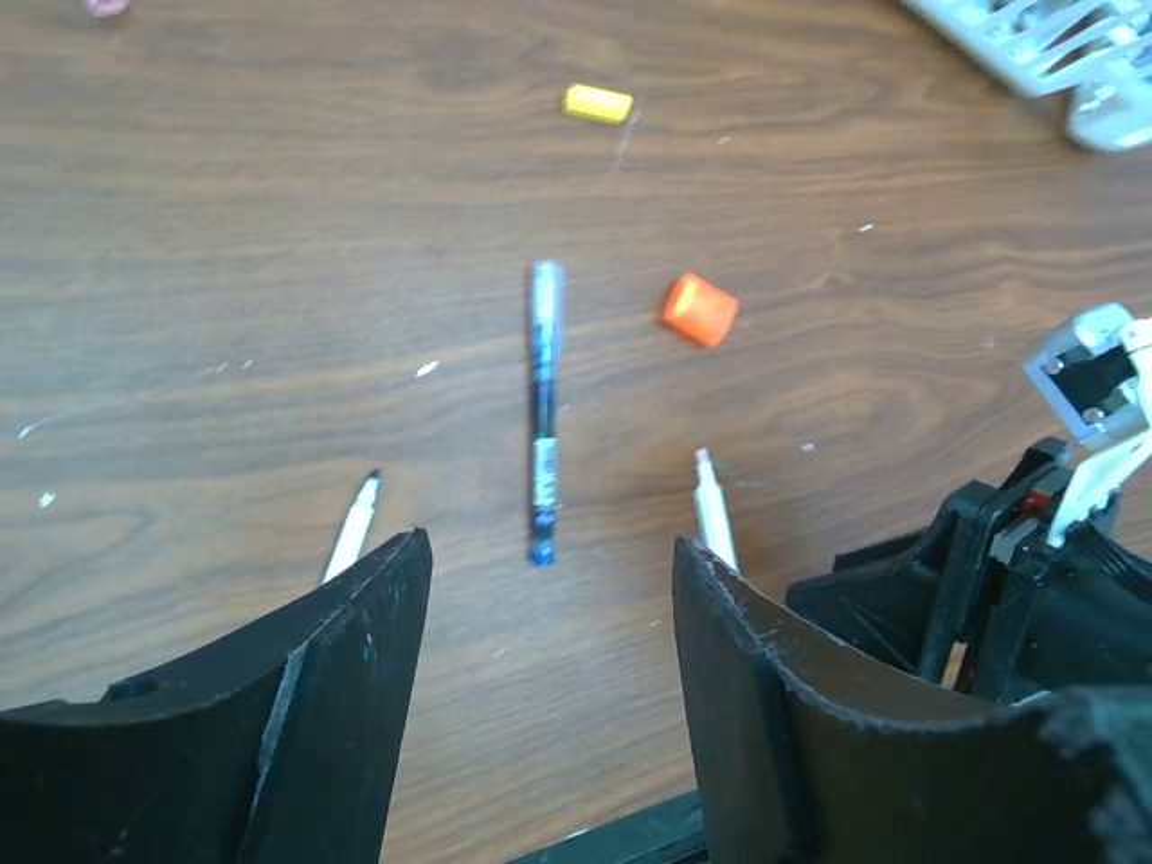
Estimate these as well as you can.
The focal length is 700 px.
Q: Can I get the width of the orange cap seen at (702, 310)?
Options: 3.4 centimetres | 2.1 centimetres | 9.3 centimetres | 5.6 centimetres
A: 3.4 centimetres
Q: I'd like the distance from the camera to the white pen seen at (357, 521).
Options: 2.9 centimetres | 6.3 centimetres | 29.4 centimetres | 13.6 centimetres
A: 29.4 centimetres
